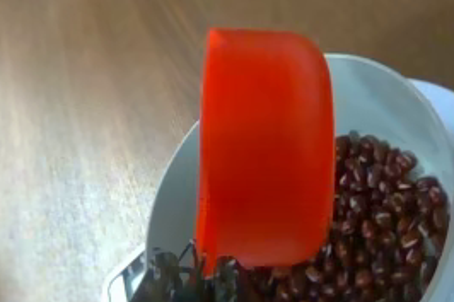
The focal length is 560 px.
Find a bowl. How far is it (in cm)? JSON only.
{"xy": [383, 108], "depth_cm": 20.9}
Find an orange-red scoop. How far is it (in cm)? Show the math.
Pixel: (268, 127)
Opposite edges: (201, 148), (334, 154)
Apparent span = sqrt((334 - 201)^2 + (154 - 148)^2) = 133 px
True span: about 2.7 cm
Distance from the camera = focal length * true span / apparent span = 560 * 2.7 / 133 = 11.4 cm
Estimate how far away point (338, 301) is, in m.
0.195
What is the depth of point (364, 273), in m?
0.196
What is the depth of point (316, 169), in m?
0.109
